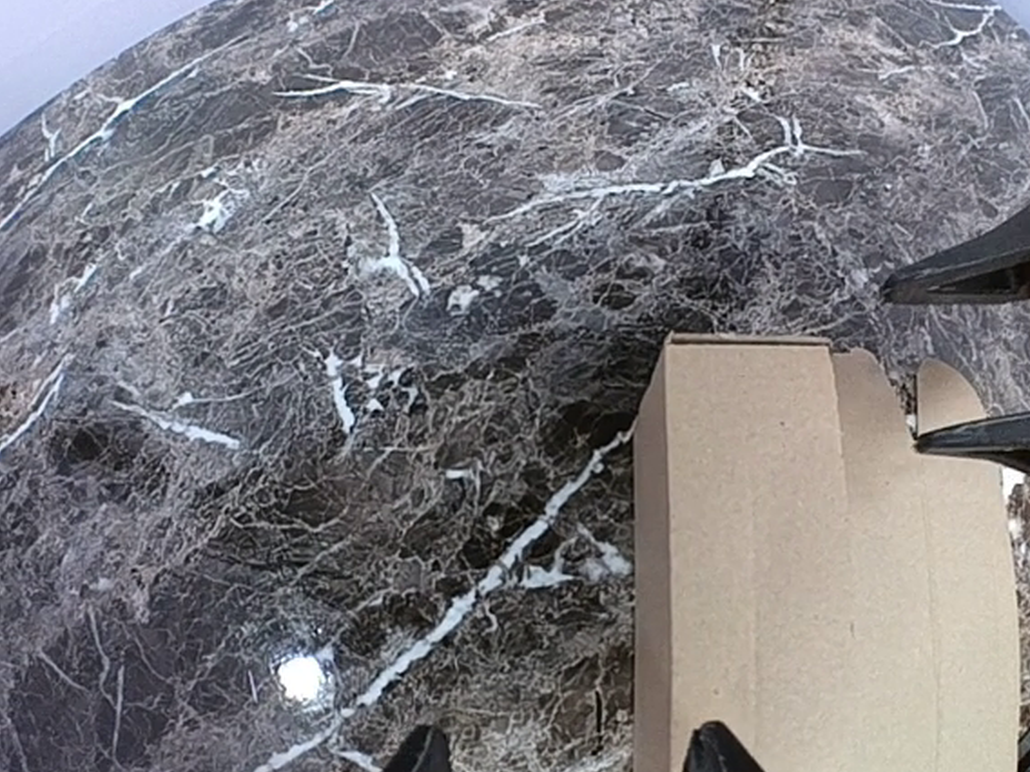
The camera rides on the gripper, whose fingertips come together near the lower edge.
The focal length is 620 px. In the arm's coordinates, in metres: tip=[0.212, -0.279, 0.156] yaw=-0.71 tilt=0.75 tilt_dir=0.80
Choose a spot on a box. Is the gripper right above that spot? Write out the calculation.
Box: pixel (815, 584)
Where the gripper would land: (555, 683)
Offset right in the image ≈ 0.065 m
Offset up in the image ≈ 0.030 m
Image right, in the arm's axes = (cos(yaw), sin(yaw)) = (cos(-0.71), sin(-0.71)) = (0.758, -0.652)
Image up, in the arm's axes = (-sin(yaw), cos(yaw)) = (0.652, 0.758)
Move = offset right * image right + offset up * image up = 0.065 * (0.758, -0.652) + 0.030 * (0.652, 0.758) = (0.069, -0.020) m
Goal = tip + move = (0.212, -0.279) + (0.069, -0.020) = (0.281, -0.299) m
Distance to move = sqrt(0.069^2 + (-0.020)^2) = 0.072 m
Lined up (within 0.02 m)? 0.072 >= 0.02, so no
